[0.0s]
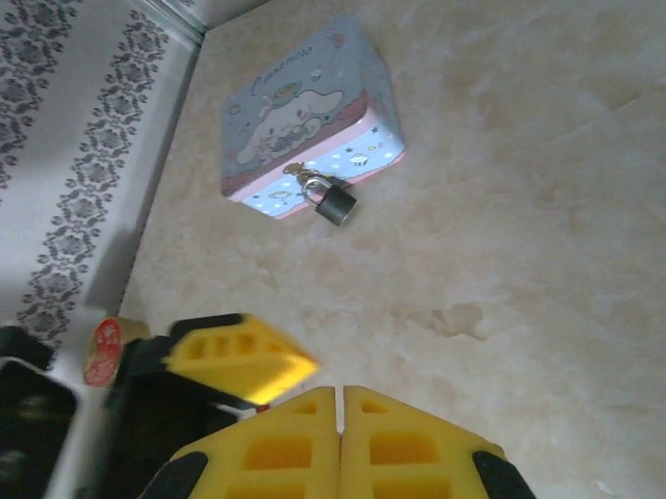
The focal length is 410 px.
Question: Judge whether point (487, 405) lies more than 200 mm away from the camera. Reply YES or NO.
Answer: YES

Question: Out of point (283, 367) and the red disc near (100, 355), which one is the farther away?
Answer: the red disc near (100, 355)

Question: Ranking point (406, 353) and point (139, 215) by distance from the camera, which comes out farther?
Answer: point (139, 215)

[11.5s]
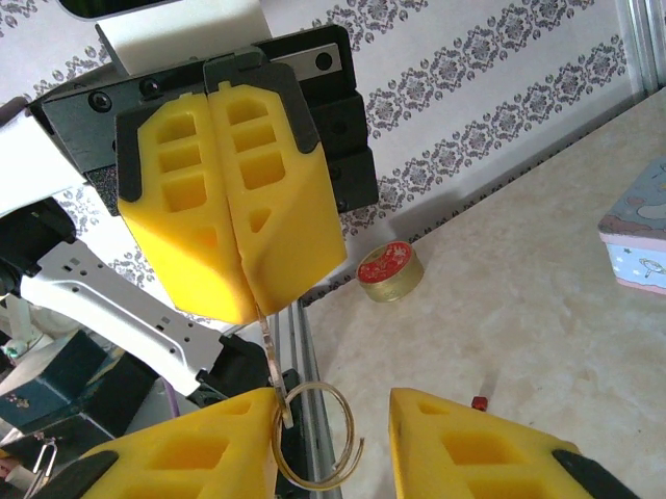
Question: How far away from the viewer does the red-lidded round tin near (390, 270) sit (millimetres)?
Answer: 601 mm

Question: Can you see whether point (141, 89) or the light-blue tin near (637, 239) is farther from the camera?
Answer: the light-blue tin near (637, 239)

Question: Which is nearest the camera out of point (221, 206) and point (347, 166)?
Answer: point (221, 206)

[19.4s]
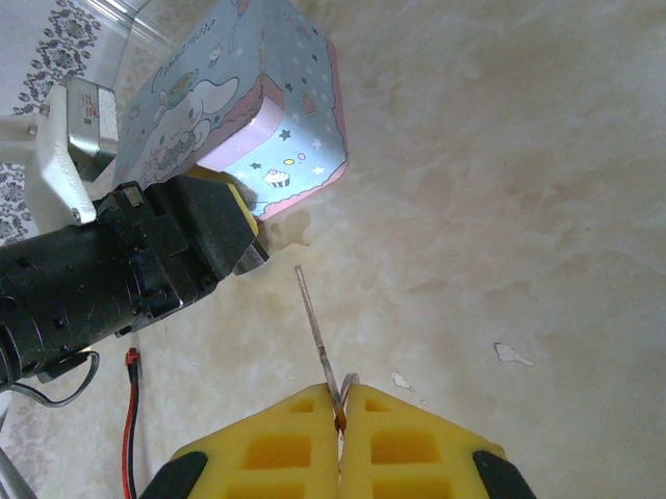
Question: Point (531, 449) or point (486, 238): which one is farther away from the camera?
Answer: point (486, 238)

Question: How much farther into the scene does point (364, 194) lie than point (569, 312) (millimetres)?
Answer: 86 mm

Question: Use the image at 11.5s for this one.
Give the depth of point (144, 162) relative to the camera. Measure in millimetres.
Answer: 101 mm

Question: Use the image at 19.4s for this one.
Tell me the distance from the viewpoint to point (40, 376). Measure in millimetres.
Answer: 175 mm

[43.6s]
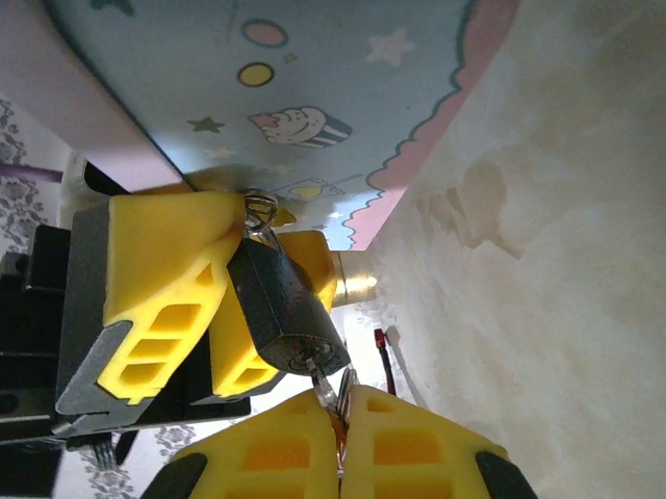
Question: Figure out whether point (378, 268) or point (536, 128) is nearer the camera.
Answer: point (536, 128)

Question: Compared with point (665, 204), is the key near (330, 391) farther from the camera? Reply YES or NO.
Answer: YES

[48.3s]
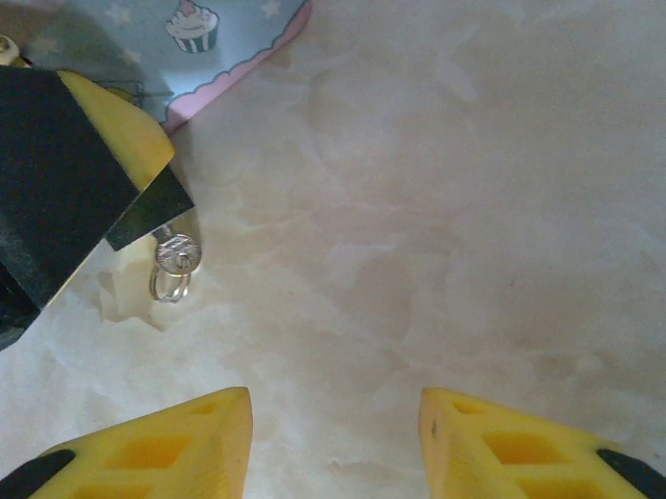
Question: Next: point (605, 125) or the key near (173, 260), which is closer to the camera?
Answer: point (605, 125)

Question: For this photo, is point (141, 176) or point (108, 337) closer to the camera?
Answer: point (141, 176)

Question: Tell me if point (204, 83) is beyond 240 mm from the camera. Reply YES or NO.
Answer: NO

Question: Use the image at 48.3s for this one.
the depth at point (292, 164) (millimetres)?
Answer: 144 mm

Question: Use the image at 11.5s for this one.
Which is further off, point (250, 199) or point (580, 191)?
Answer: point (580, 191)

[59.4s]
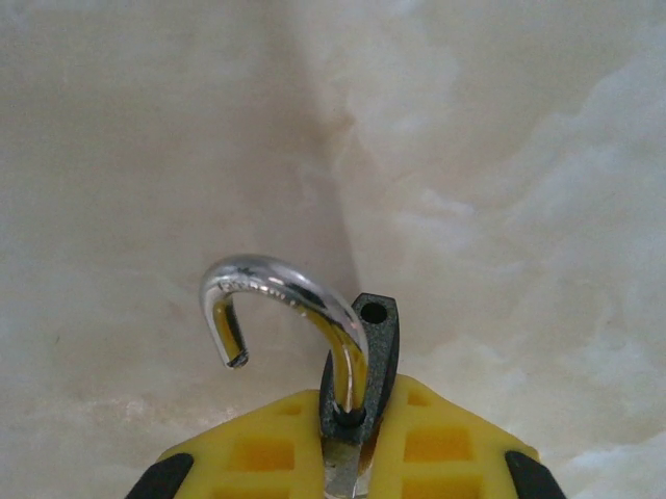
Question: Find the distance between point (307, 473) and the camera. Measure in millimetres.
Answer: 59 mm

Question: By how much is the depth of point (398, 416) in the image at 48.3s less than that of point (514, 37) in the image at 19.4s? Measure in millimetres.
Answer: 89 mm

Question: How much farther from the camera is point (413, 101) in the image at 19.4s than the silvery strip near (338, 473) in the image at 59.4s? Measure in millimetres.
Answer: 160 mm

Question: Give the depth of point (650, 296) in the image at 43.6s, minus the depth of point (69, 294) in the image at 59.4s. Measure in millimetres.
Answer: -32 mm

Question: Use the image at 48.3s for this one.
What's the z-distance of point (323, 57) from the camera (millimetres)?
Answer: 146 mm

